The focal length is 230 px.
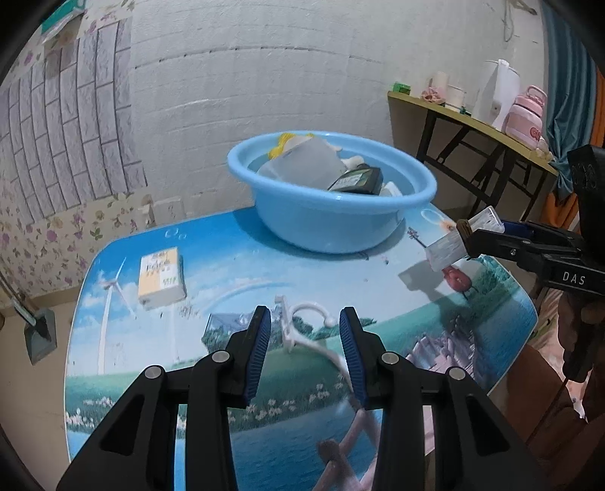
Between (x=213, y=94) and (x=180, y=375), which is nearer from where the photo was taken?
(x=180, y=375)

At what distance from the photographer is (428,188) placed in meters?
0.214

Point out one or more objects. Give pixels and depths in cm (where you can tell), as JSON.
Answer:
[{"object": "side table", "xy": [473, 125], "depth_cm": 44.7}, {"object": "white plastic hook", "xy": [287, 327], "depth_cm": 19.3}, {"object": "light blue basin", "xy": [332, 223], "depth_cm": 21.5}, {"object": "dustpan", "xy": [39, 332]}, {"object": "yellow tissue pack", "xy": [160, 274], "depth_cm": 19.7}]

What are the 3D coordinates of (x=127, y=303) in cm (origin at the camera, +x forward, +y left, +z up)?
(19.2, 19.0, -5.5)

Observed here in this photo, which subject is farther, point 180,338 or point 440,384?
point 180,338

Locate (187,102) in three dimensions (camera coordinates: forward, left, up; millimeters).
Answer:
(511, 341, 439)

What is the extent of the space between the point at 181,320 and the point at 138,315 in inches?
2.06

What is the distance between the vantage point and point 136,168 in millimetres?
565

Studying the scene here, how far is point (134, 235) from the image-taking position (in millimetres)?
276

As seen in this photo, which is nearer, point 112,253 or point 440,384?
point 440,384

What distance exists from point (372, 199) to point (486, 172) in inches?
30.92

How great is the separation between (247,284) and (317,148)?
0.175 meters

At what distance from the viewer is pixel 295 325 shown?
0.195 metres

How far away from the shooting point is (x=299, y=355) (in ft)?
0.569

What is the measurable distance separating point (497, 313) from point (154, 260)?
40.5 cm

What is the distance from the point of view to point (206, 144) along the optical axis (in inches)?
24.63

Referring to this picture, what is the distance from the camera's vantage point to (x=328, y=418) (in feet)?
0.441

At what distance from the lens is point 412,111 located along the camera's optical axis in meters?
0.788
